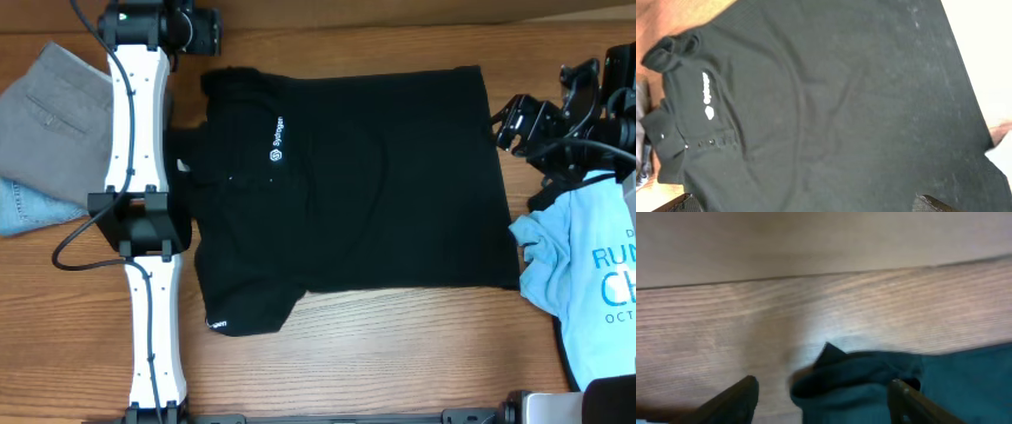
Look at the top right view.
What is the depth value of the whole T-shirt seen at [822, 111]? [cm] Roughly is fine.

36 centimeters

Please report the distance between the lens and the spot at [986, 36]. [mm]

270 millimeters

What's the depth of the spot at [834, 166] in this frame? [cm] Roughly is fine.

35 centimeters

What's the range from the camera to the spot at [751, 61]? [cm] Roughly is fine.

41 centimeters

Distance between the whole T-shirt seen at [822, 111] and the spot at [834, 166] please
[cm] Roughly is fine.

8 centimeters

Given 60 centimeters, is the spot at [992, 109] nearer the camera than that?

Yes

